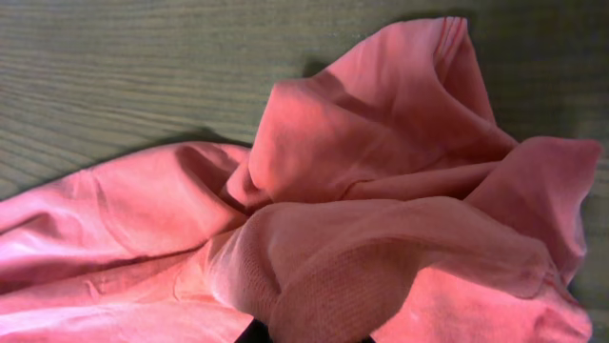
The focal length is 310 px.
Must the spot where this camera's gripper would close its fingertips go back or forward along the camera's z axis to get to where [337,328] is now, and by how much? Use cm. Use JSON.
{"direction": "back", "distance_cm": 3.7}

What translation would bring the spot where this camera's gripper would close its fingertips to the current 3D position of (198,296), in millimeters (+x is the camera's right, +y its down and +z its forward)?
(-69, 49, 110)

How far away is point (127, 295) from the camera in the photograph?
0.730ft

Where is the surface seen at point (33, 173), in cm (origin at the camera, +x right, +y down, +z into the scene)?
(-24.5, 0.4, 27.9)

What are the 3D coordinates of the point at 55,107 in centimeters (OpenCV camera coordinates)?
(-20.9, -5.3, 26.0)

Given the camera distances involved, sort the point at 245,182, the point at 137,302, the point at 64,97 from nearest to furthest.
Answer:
1. the point at 245,182
2. the point at 137,302
3. the point at 64,97

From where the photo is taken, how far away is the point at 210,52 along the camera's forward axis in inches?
8.09

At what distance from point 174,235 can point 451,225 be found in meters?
0.173

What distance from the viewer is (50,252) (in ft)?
0.820

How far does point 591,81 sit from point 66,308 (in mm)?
366

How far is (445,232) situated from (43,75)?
1.072 feet

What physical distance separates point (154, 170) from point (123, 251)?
71mm

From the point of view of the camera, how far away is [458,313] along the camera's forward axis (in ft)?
0.503

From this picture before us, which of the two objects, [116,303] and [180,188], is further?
[116,303]

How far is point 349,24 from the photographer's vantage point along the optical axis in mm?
175

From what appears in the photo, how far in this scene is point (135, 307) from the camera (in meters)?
0.229

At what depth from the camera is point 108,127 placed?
0.243 meters

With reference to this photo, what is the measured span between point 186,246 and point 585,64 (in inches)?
9.58

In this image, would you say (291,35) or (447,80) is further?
(291,35)

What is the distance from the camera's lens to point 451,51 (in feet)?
0.469

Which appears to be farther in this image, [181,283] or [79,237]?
[79,237]

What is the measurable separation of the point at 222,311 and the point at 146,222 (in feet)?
0.265

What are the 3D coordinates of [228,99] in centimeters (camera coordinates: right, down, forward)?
(-4.9, -4.7, 20.5)

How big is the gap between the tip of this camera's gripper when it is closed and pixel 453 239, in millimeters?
59

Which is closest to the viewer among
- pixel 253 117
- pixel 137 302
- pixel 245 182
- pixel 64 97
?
pixel 245 182

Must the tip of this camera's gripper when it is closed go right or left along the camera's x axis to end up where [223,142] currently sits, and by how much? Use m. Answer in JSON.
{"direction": "left", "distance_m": 0.053}

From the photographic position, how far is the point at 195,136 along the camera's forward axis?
0.713 feet
